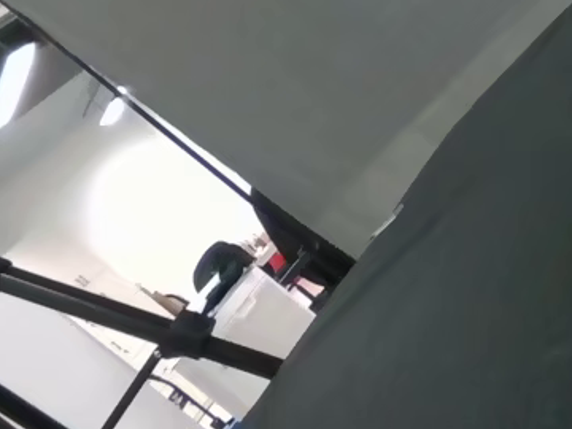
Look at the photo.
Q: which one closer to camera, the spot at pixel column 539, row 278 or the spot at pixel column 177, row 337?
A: The spot at pixel column 539, row 278.
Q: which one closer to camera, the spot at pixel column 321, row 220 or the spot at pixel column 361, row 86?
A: The spot at pixel column 361, row 86.
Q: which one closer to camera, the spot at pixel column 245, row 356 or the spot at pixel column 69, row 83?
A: The spot at pixel column 245, row 356.
